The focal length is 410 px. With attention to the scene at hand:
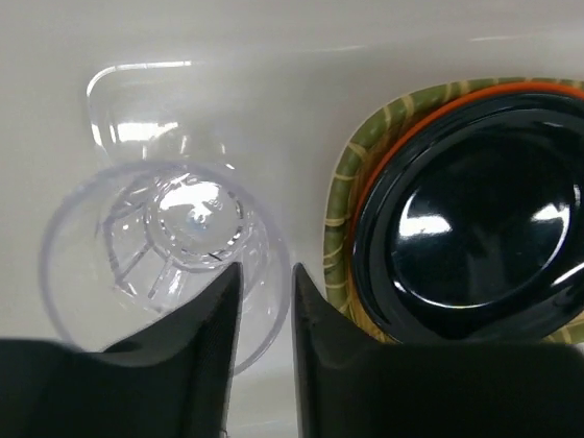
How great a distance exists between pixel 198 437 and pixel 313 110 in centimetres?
16.8

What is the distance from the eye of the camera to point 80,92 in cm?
19.2

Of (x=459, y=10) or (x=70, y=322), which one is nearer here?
(x=459, y=10)

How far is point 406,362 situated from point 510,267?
0.23m

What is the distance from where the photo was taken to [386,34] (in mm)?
201

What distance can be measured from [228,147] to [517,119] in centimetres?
13.8

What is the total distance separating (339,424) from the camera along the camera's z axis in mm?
55

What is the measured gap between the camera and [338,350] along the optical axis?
0.07 m

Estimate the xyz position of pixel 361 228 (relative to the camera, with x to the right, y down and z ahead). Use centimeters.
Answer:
(3.3, 0.5, 19.8)

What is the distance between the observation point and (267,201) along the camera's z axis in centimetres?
22.6

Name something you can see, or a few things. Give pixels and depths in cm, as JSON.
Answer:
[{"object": "small round black plate", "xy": [491, 236], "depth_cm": 22.1}, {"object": "small round orange plate", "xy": [386, 157], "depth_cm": 19.0}]

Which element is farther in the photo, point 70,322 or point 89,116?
point 70,322

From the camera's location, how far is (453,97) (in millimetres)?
185

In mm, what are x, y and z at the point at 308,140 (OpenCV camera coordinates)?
(8, -42, 218)

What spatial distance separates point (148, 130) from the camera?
0.670ft

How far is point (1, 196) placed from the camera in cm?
20.4

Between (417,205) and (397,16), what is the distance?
92mm

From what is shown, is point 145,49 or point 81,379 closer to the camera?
point 81,379
